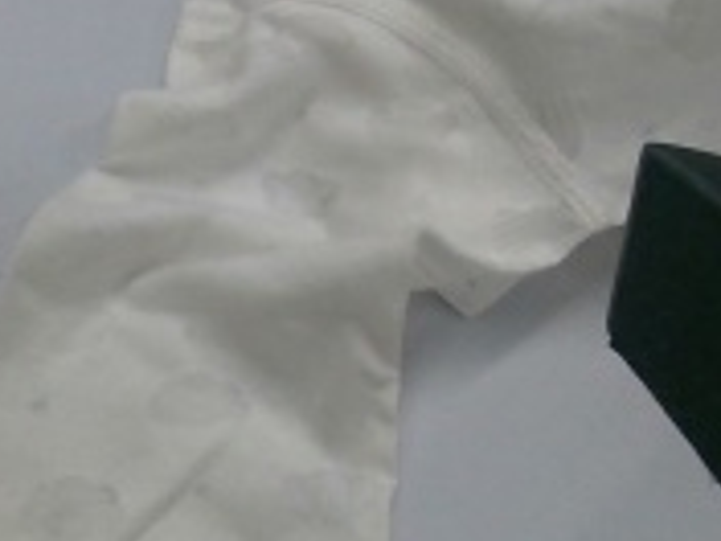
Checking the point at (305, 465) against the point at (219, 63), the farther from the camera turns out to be the point at (219, 63).
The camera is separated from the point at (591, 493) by 7.9 in.
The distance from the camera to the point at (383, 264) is 8.5 in.
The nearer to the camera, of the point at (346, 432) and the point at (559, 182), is the point at (346, 432).
